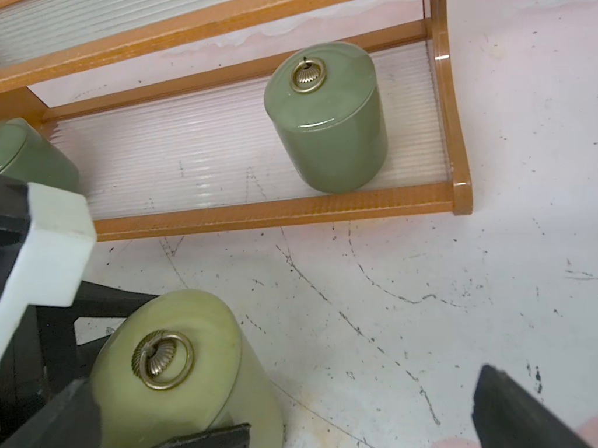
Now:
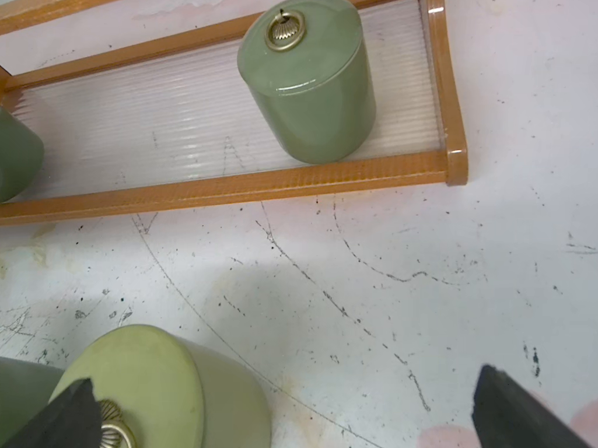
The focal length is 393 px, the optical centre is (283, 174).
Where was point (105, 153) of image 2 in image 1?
[134, 180]
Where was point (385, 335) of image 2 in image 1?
[397, 353]
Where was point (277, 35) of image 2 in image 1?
[301, 79]
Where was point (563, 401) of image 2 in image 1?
[564, 416]
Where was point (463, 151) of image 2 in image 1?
[468, 183]
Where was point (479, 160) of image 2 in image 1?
[483, 191]
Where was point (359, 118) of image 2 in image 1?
[372, 152]
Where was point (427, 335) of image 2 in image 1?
[436, 353]
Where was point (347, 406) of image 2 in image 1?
[362, 419]
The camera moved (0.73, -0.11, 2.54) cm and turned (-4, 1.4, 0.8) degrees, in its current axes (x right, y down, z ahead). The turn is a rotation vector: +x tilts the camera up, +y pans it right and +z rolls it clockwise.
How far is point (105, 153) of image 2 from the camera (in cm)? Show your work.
Match in image 1: (134, 180)
Lens distortion: small
Without the rotation = (134, 180) rotated by (4, -1.4, -0.8) degrees = (123, 155)
Disparity in x = 123 - 105 = 18 px
Pixels from centre = 123 - 283 = -160 px
Depth = (focal length × move right - pixels from centre × move ahead) / disparity = (393 × 0.73 - (-160) × 2.54) / 18 = (286.89 - (-406.4)) / 18 = 693.29 / 18 = 38.5 cm
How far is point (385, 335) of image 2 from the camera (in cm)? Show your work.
Match in image 1: (397, 353)
Lens distortion: small, but non-square pixels can throw off triangulation
Depth ≈ 22.5 cm
